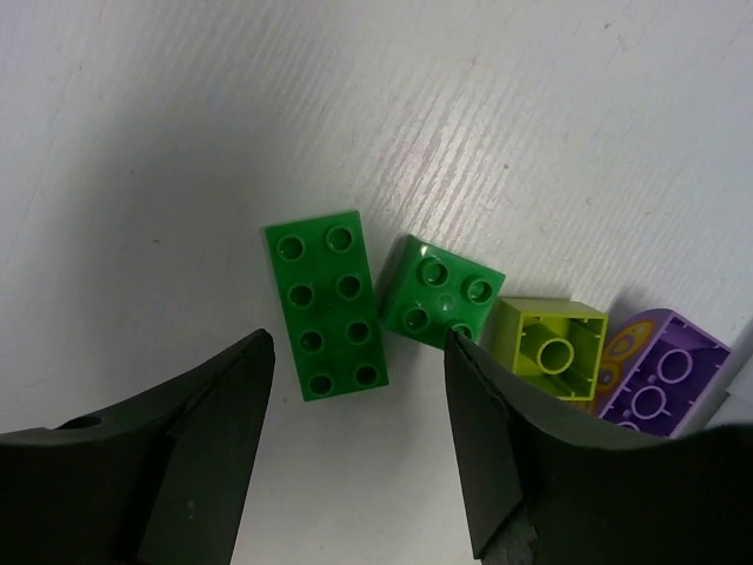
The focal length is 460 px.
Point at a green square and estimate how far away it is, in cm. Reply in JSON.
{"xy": [550, 340], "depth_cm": 15.6}
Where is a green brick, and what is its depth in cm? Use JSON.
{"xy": [318, 253], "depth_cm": 15.3}
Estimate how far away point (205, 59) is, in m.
0.144
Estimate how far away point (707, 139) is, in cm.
16.8
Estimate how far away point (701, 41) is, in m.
0.159
